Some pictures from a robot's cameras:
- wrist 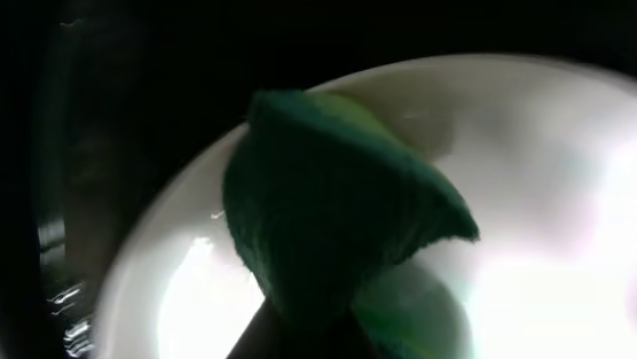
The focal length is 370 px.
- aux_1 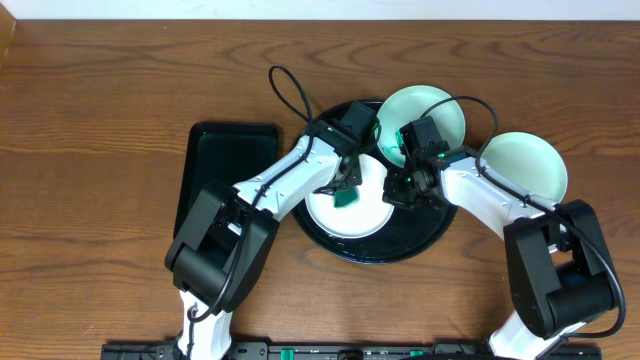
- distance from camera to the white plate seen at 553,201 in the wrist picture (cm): 10.7
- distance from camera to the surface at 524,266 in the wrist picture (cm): 11.5
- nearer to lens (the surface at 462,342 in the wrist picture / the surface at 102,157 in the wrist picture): surface at 102,157 in the wrist picture
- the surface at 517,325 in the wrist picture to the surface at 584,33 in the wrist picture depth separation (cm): 2.5
